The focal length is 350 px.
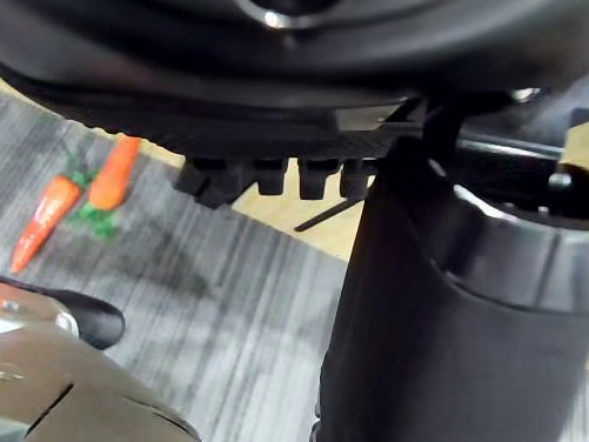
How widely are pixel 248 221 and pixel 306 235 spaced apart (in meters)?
0.119

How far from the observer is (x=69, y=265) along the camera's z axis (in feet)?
1.778

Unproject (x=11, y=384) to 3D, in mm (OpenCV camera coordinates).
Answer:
(-118, 68, 146)

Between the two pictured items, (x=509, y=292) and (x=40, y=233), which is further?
(x=40, y=233)

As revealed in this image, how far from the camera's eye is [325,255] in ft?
2.412

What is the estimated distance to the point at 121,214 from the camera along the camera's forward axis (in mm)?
582

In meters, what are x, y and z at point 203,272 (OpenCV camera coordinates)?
(-0.161, 0.092, 0.626)

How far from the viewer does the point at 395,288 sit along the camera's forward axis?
52 mm

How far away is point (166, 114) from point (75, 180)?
60.2 cm

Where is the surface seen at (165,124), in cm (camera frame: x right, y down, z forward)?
(-2.5, -1.8, 6.7)

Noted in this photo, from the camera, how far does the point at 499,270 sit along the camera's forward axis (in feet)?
0.140

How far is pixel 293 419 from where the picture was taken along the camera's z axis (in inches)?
26.09

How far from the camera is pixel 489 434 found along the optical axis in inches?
1.93

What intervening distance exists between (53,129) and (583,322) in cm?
68.8

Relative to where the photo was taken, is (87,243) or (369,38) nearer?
(369,38)

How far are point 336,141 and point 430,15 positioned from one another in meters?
0.038

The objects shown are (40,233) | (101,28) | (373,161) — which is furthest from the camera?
(40,233)

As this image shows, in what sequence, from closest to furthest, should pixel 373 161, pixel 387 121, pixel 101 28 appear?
pixel 101 28
pixel 387 121
pixel 373 161

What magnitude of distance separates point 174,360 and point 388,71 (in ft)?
2.071

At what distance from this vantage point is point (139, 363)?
560 mm

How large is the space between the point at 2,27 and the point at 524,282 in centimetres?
7.3

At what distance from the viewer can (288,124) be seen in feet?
0.204

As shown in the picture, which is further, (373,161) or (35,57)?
(373,161)
